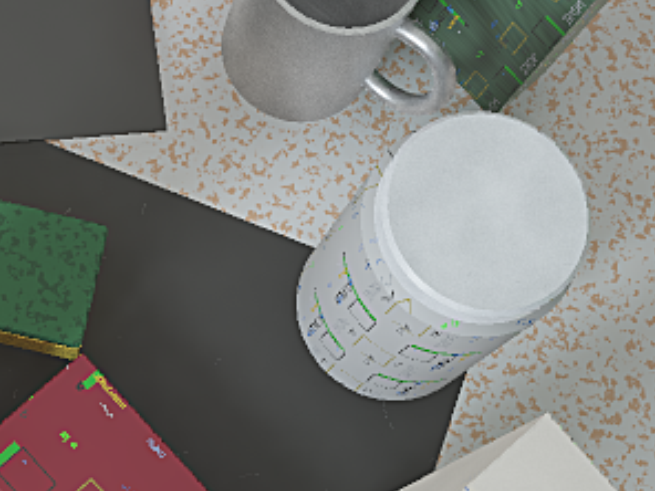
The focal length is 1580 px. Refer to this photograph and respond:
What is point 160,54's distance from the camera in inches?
30.13

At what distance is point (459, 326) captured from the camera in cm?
61.2

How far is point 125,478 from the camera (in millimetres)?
671

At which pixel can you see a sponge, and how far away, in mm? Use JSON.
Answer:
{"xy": [3, 266], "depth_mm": 689}

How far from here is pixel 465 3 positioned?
2.428 feet

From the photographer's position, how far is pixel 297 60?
0.706 metres

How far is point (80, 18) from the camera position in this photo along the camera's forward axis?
758 mm

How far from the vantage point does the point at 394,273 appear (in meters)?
0.605
